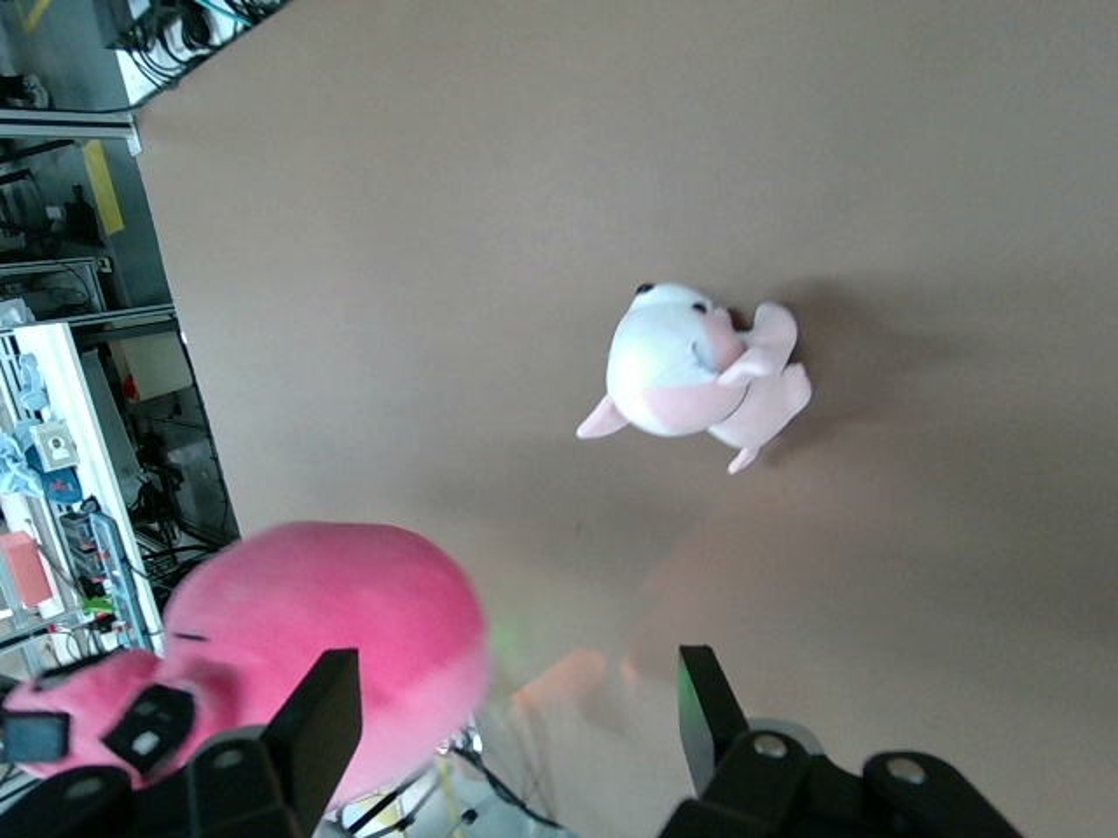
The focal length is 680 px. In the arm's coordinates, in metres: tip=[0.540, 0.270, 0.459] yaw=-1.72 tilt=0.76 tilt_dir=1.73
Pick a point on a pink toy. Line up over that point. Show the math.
Pink toy: pixel (685, 374)
Where the gripper would land: (965, 345)
Offset right in the image ≈ -0.137 m
Offset up in the image ≈ -0.011 m
Image right, in the arm's axes = (cos(yaw), sin(yaw)) = (cos(-1.72), sin(-1.72)) = (-0.149, -0.989)
Image up, in the arm's axes = (-sin(yaw), cos(yaw)) = (0.989, -0.149)
Move = offset right × image right + offset up × image up = -0.137 × (-0.149, -0.989) + (-0.011) × (0.989, -0.149) = (0.010, 0.137) m
Goal = tip + move = (0.540, 0.270) + (0.010, 0.137) = (0.550, 0.407) m
Distance to move = √(0.010² + 0.137²) = 0.137 m
Lined up before the move (within 0.02 m)? 0.137 ≥ 0.02, so no
